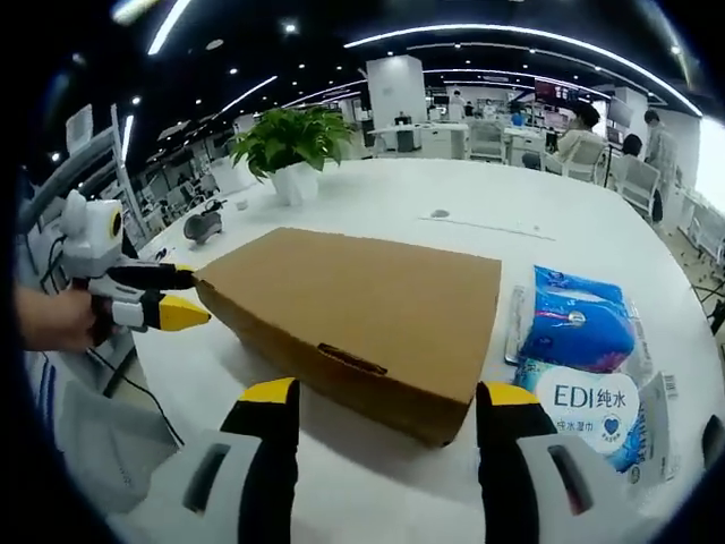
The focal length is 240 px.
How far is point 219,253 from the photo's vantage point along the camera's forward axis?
20.72 inches

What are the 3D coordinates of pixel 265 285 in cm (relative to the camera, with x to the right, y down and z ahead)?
(-10.2, 0.7, 19.4)

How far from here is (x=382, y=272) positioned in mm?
187

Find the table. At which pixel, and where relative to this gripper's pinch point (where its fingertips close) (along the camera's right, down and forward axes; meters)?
[373,476], offset (-0.018, 0.113, 0.021)

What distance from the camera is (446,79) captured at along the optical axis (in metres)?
4.425

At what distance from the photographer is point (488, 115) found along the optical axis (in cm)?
430.9

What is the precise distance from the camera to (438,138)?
2661 millimetres

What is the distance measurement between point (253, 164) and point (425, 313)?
74.2 centimetres

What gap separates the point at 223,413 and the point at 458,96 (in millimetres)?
6820

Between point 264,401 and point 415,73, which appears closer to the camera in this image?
point 264,401

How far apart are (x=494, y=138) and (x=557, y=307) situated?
307.6 cm

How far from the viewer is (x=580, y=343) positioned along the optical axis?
0.161 m

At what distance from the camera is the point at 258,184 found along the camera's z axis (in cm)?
115.5

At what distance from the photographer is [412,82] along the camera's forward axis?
4039 millimetres

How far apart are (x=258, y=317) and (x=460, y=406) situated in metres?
0.145

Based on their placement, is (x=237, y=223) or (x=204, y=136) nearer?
(x=237, y=223)

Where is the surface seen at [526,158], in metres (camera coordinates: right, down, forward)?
(1.684, -1.381, 2.149)

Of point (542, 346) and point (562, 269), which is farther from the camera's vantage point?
point (562, 269)
